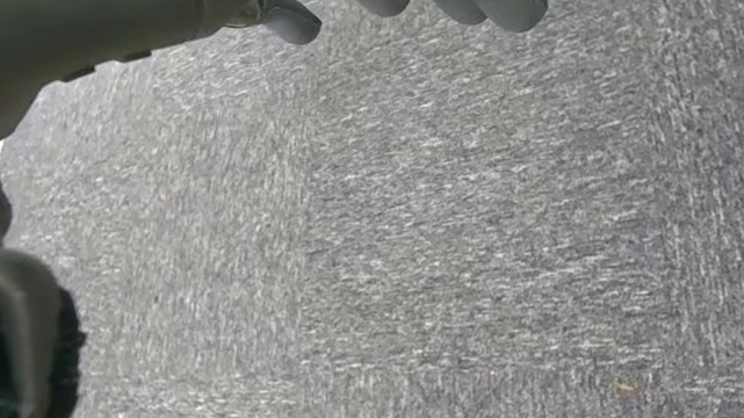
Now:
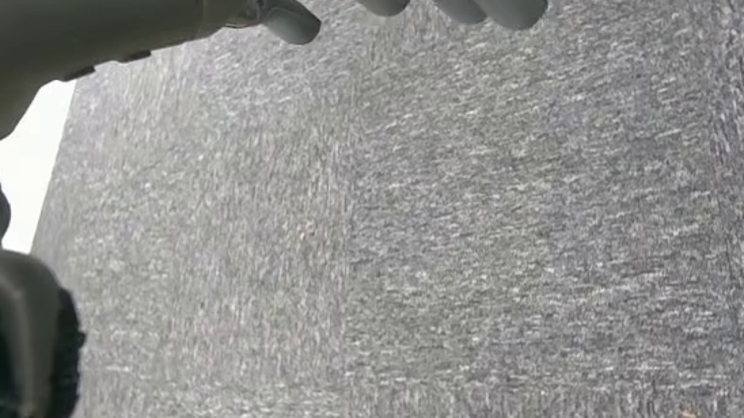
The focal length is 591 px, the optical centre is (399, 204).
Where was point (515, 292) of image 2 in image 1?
[466, 277]
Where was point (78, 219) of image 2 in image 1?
[24, 215]
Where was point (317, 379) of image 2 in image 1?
[272, 368]
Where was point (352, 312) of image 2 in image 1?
[308, 302]
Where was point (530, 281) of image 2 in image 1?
[480, 267]
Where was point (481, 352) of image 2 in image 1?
[433, 336]
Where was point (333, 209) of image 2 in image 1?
[289, 201]
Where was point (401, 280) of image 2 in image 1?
[356, 268]
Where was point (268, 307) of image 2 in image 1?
[224, 299]
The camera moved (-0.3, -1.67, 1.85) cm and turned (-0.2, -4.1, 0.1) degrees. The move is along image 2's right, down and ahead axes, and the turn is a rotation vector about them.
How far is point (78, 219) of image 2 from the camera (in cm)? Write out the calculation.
Match in image 1: (24, 215)
Lens distortion: small
Without the rotation = (24, 215) rotated by (0.2, 4.1, -0.1) degrees = (81, 213)
Disparity in y = 213 - 219 = -6 px, too small to triangulate
Depth by eye: about 147.7 cm
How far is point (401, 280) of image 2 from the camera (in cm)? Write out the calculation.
Match in image 1: (356, 268)
Lens distortion: small
Without the rotation = (356, 268) rotated by (0.2, 4.1, -0.1) degrees = (398, 266)
Disparity in y = 266 - 280 = -14 px
Pixels from centre = 266 - 204 = 62 px
Depth = (focal length * move down - pixels from centre * move ahead) / disparity = (591 * (-1.67) - 62 * 1.85) / (-14) = (-986.97 - 114.7) / (-14) = -1101.67 / (-14) = 78.7 cm
